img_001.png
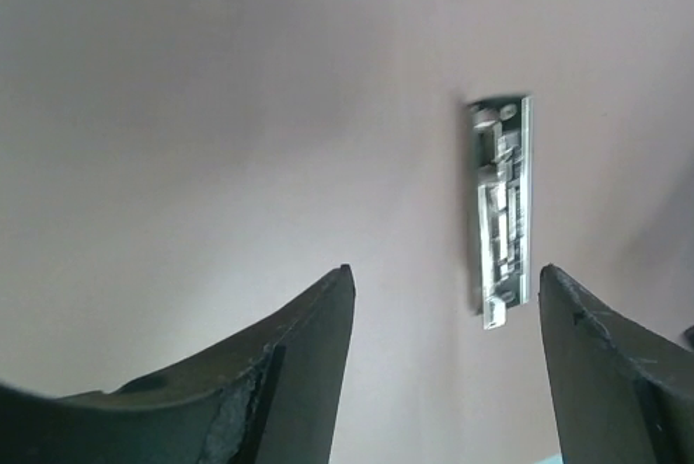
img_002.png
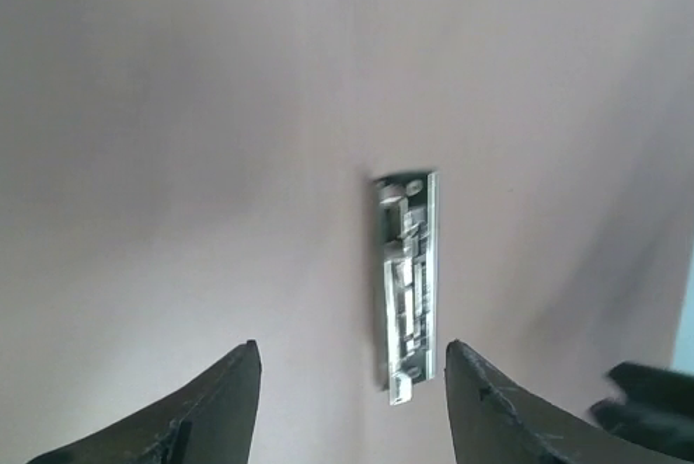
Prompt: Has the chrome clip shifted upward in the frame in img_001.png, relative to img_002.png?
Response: Yes

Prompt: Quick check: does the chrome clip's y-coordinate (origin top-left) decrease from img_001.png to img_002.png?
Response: No

